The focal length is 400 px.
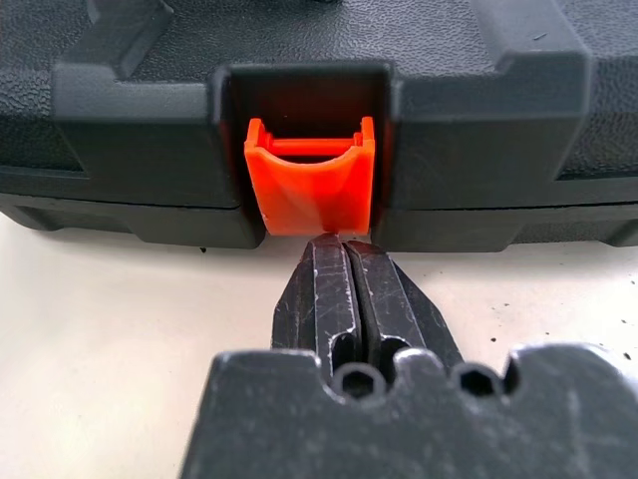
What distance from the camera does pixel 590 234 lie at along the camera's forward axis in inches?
4.74

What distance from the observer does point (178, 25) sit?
0.089 meters

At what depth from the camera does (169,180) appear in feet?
0.293

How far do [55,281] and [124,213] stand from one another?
5.0 centimetres

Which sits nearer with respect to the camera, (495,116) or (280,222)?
(495,116)

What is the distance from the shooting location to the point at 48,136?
0.280 feet

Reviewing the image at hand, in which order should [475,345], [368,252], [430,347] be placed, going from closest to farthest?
[430,347], [368,252], [475,345]

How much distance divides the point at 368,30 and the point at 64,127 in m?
0.066

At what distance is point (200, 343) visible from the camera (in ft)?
0.384

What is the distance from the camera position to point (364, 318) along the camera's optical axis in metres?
0.065

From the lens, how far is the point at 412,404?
41 mm

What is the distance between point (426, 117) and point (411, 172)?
1.3cm

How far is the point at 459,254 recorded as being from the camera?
127 mm

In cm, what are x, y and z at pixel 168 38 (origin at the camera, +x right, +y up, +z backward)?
(-3.2, 4.4, -8.6)

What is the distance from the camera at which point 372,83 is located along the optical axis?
0.243 feet

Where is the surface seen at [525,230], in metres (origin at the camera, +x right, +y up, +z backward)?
(0.062, 0.002, -0.116)

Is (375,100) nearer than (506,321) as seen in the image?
Yes

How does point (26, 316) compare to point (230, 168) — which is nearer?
point (230, 168)

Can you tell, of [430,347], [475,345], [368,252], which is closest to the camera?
[430,347]

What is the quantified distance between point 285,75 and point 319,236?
36 mm

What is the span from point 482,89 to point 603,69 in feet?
0.079

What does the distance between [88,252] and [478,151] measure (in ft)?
0.429

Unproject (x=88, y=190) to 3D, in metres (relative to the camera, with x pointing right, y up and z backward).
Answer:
(-0.057, 0.012, -0.097)
